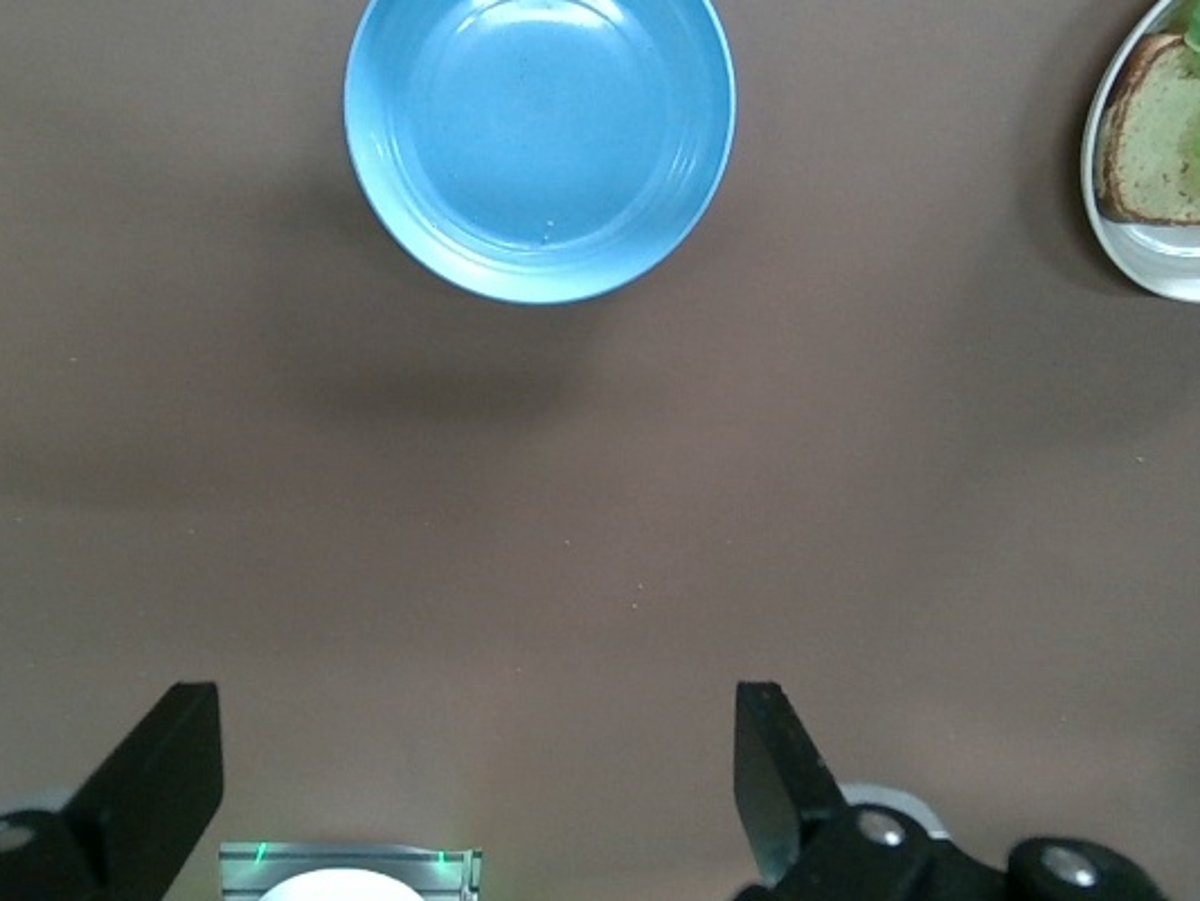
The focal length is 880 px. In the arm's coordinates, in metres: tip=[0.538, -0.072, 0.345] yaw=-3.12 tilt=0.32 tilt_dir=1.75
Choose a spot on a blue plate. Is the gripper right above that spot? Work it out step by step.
Blue plate: pixel (541, 77)
Where the gripper would land: (481, 237)
Gap right in the image ≈ 0.035 m
Gap up in the image ≈ 0.082 m
Image right, in the arm's axes = (cos(yaw), sin(yaw)) = (cos(-3.12), sin(-3.12)) = (-1.000, -0.022)
Image up, in the arm's axes = (-sin(yaw), cos(yaw)) = (0.022, -1.000)
Move = gap right * image right + gap up * image up = 0.035 * (-1.000, -0.022) + 0.082 * (0.022, -1.000) = (-0.033, -0.083) m
New position = tip + move = (0.538, -0.072) + (-0.033, -0.083) = (0.505, -0.155) m
Length of the move = sqrt((-0.033)^2 + (-0.083)^2) = 0.089 m
Lined up (within 0.02 m)? 0.089 >= 0.02, so no
